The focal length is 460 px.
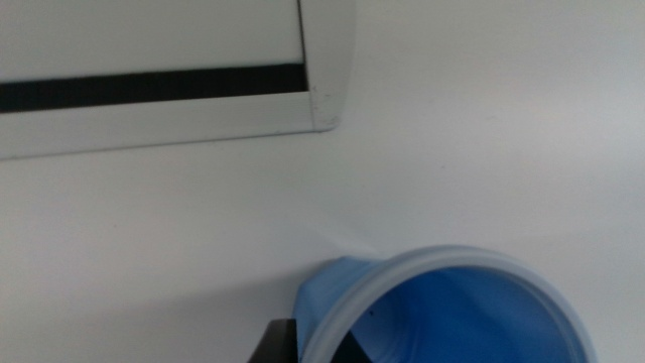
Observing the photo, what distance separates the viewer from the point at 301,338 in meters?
0.12

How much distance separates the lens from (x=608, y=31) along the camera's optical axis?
0.19 metres

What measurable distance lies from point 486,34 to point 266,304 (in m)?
0.13

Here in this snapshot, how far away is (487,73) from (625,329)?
118 millimetres

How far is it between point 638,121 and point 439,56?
0.09 metres

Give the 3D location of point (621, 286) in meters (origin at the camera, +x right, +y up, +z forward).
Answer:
(0.121, -0.043, 0.185)

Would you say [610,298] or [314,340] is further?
[610,298]

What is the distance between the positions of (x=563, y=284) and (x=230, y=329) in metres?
0.13

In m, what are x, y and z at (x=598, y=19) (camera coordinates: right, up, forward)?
(0.112, 0.066, 0.186)

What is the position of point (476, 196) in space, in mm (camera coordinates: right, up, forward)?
(60, -6, 177)

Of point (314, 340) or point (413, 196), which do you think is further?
point (413, 196)

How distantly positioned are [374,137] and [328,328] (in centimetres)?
8.2

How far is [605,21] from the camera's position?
0.610 feet

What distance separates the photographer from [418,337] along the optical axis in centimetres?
18.1

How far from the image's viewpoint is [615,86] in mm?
186

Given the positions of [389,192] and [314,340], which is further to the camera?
[389,192]

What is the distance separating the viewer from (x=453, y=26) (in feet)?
0.57

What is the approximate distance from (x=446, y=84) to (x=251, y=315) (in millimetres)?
112

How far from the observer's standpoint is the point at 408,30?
17.2cm

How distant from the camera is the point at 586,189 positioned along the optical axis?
0.599 feet

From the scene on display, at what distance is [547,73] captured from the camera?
18.2 centimetres
